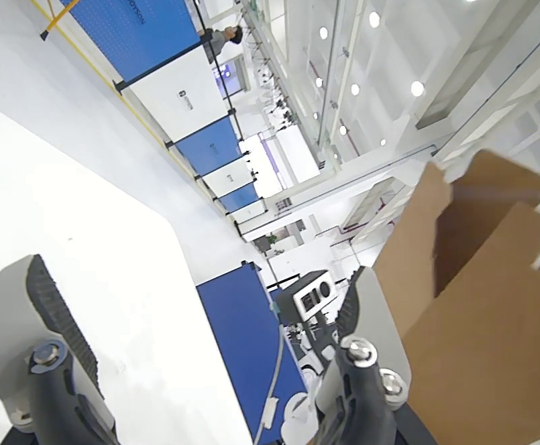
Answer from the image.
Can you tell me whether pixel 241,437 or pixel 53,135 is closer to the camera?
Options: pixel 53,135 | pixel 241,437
pixel 241,437
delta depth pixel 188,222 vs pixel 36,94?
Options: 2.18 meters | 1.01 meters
2.18 meters
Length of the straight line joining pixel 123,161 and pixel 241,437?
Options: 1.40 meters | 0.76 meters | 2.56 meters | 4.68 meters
2.56 meters
